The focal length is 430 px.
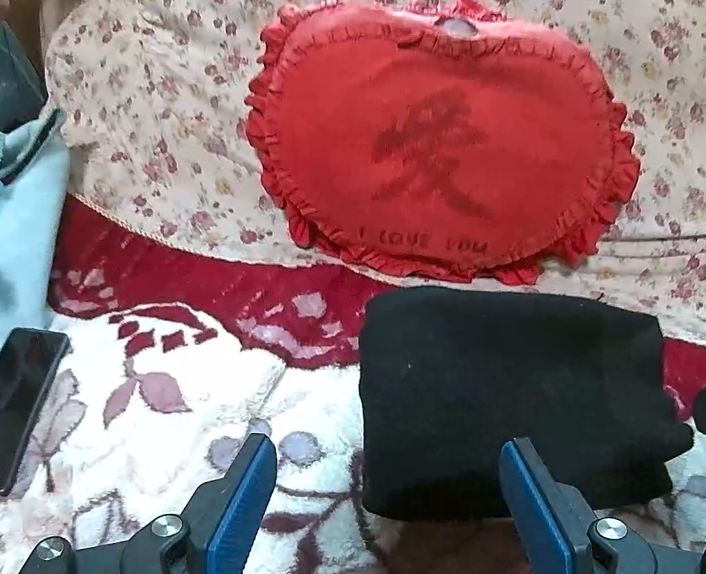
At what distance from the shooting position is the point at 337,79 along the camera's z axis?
39.5 cm

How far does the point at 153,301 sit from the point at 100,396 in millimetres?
122

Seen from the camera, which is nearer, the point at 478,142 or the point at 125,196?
the point at 478,142

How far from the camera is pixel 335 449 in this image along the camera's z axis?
24.6cm

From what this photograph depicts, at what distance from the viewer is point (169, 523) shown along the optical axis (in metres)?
0.072

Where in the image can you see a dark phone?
(12, 409)

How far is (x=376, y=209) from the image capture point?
1.416 feet

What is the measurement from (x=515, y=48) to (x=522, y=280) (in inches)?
10.39

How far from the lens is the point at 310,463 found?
0.239 m

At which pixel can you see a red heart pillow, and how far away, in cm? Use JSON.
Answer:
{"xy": [441, 146], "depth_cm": 39.4}

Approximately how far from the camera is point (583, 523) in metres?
0.069

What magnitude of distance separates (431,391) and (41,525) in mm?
276

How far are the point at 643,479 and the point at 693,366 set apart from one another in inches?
7.86

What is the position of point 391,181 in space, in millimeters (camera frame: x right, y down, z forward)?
(37, -106, 416)

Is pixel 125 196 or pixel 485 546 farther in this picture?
pixel 125 196

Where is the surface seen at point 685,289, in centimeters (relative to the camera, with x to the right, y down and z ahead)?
(46.4, -1.3, 46.6)

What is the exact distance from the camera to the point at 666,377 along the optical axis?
0.942 feet

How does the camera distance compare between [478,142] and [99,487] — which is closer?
[99,487]

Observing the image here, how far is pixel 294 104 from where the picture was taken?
41.6cm

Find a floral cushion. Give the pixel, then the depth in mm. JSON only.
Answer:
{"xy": [151, 119], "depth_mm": 562}
